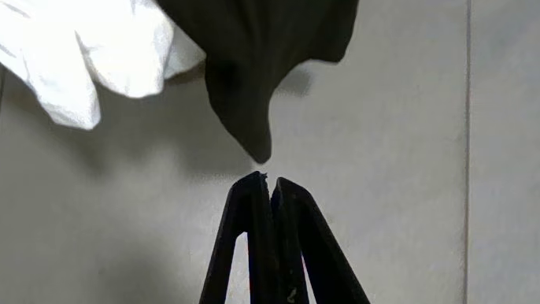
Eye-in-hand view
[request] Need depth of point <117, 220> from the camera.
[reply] About 587 mm
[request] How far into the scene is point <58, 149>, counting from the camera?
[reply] About 595 mm
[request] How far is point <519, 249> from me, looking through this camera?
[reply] About 646 mm
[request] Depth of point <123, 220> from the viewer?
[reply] About 588 mm
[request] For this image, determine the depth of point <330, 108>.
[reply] About 650 mm
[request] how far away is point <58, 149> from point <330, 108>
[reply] About 336 mm
